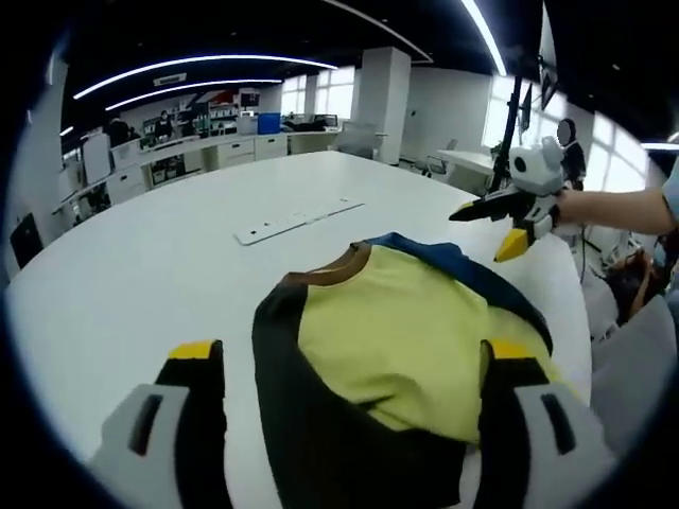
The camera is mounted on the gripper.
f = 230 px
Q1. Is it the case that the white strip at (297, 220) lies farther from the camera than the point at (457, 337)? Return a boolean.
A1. true

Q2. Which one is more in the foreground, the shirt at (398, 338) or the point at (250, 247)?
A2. Of the two, the shirt at (398, 338) and the point at (250, 247), the one nearest the camera is the shirt at (398, 338).

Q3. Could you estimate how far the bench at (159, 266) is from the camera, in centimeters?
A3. The bench at (159, 266) lies at roughly 26.0 cm from the camera.

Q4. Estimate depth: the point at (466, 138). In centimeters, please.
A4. Measured from the camera, the point at (466, 138) is 381.2 cm away.

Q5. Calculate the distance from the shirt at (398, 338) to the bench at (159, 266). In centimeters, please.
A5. The distance from the shirt at (398, 338) to the bench at (159, 266) is 35.9 cm.

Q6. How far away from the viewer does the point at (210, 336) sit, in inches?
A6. From the lens, the point at (210, 336) is about 7.4 in away.

